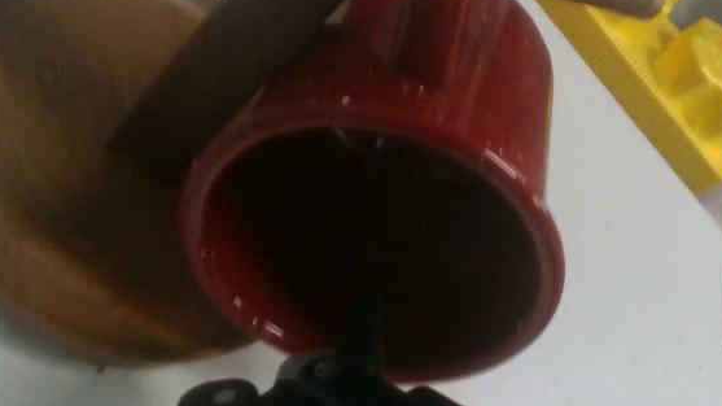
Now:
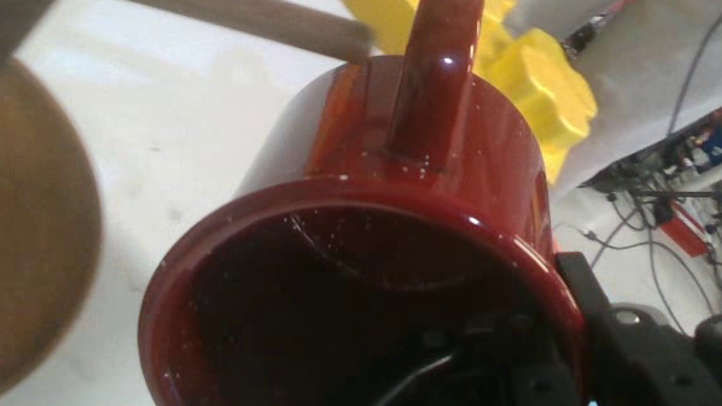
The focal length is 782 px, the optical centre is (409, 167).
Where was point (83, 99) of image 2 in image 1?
hidden
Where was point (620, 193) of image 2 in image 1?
out of view
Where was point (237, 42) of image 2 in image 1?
hidden
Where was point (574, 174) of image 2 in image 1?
out of view
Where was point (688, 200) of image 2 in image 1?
out of view
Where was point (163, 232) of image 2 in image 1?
hidden
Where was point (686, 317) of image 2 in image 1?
out of view
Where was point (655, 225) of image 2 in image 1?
out of view
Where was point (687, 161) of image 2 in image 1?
out of view
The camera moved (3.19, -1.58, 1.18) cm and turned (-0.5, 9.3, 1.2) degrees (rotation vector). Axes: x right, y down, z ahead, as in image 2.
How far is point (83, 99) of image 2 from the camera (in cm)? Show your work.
Match in image 1: hidden, so can't triangulate
Depth by eye ~ 32.3 cm
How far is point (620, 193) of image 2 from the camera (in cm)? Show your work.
Match in image 1: out of view, so can't triangulate
Depth by eye ~ 205.6 cm
